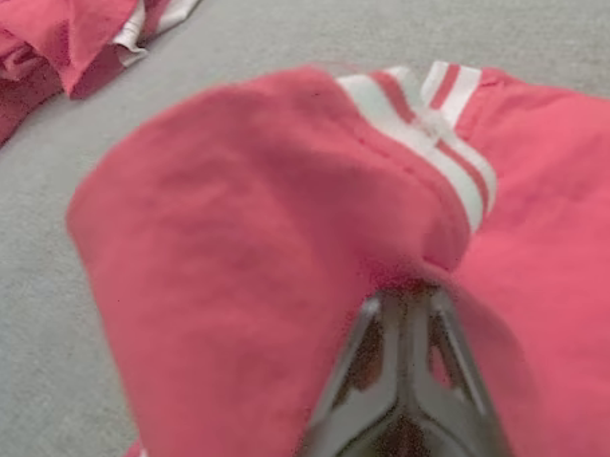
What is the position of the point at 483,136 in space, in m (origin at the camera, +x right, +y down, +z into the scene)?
(0.047, -0.024, 0.169)

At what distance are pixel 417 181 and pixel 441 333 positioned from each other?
0.03 m

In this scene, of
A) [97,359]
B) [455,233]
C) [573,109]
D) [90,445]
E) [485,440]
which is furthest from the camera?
[97,359]

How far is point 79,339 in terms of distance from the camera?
0.24 metres

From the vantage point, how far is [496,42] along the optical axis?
23.4 centimetres

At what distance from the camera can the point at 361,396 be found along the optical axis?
81mm

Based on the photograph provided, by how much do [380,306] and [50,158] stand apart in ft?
1.02

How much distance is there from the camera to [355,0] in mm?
321

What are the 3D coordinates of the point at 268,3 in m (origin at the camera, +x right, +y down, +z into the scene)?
(-0.019, -0.124, 0.376)

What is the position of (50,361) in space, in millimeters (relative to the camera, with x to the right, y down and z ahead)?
(-90, 48, 248)

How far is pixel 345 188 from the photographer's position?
0.10 metres

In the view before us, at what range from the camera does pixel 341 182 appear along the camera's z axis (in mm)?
102

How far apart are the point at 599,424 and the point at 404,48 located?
192 mm

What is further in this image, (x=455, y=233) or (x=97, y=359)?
(x=97, y=359)

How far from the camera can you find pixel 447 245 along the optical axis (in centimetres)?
10.4

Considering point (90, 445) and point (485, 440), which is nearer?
point (485, 440)

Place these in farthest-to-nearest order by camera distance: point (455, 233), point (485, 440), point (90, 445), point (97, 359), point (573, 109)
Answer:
point (97, 359), point (90, 445), point (573, 109), point (455, 233), point (485, 440)

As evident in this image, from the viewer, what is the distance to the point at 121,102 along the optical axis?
0.37 metres

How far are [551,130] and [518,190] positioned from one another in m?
0.02

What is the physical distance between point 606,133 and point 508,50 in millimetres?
88

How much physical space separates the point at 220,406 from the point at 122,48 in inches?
13.95

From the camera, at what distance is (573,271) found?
0.13 m
